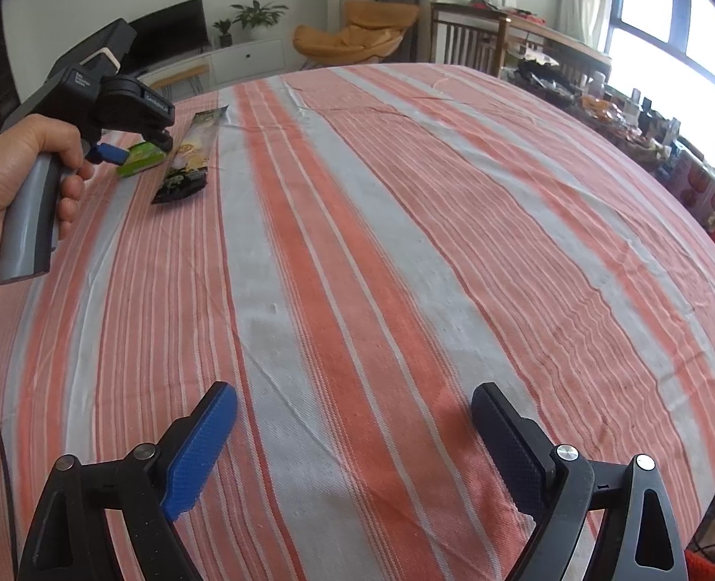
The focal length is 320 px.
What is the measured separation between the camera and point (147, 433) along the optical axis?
4.08 inches

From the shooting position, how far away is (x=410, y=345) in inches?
5.23

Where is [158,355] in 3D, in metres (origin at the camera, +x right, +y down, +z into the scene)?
(-0.096, 0.031, 0.127)

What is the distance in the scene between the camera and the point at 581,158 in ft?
0.89

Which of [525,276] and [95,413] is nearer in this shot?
[95,413]

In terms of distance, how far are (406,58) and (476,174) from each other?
8.352 feet

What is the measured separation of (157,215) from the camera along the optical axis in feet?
0.65

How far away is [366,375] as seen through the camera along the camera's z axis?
12.4 centimetres

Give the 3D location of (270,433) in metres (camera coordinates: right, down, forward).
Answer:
(-0.033, 0.055, 0.109)

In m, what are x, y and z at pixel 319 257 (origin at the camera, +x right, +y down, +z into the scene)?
(-0.020, -0.018, 0.166)

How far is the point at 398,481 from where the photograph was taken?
97mm

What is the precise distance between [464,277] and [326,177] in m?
0.12

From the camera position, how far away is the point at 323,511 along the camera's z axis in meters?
0.09

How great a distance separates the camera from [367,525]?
3.43 inches

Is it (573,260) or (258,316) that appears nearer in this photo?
(258,316)

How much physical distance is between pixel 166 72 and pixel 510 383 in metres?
2.90

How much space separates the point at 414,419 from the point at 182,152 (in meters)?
0.28

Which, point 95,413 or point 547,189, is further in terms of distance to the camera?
point 547,189

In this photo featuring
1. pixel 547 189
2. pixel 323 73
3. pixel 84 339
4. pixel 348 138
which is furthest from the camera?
pixel 323 73

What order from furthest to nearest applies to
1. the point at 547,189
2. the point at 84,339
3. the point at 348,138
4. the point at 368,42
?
the point at 368,42 → the point at 348,138 → the point at 547,189 → the point at 84,339

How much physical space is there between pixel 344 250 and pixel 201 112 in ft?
1.02

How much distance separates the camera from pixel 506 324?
0.14 meters

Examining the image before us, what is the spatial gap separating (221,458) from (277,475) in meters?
0.02
